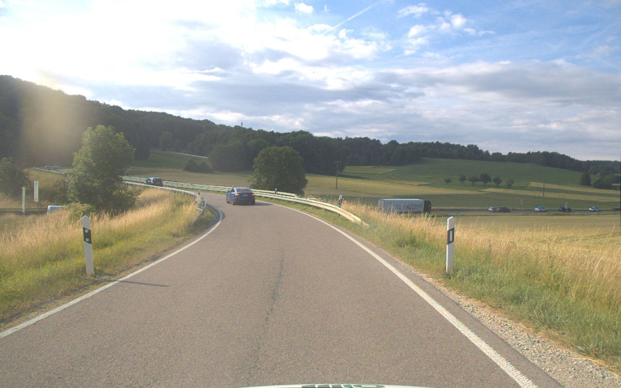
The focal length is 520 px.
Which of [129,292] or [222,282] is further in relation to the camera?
[222,282]

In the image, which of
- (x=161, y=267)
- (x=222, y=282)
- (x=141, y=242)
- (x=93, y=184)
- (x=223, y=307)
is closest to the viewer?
(x=223, y=307)

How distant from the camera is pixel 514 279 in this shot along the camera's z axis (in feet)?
26.9

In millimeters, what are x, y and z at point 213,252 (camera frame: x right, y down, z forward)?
(-2612, 1495, 13355)

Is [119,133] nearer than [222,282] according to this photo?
No

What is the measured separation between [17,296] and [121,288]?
4.96 ft

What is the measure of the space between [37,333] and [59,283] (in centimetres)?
299

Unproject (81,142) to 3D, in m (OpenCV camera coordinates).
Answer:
(-19.52, -3.88, 43.49)

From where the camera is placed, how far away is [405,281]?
8691 mm

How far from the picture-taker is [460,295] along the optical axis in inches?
305

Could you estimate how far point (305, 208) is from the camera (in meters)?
33.8

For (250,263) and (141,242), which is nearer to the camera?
(250,263)

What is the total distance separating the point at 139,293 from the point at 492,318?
5132mm

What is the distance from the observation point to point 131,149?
4522 centimetres

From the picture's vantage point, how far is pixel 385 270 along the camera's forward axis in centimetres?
998

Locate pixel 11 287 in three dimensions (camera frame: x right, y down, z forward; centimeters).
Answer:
(-442, 133, 759)

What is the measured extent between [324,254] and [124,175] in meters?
37.0

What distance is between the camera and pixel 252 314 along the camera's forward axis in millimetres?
6531

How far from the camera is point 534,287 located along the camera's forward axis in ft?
25.9

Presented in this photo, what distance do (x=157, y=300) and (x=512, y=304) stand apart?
4847 mm

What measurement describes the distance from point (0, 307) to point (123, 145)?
40.8 m

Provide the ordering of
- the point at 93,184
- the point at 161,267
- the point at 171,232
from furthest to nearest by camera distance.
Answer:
the point at 93,184
the point at 171,232
the point at 161,267

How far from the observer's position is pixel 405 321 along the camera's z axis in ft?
19.7
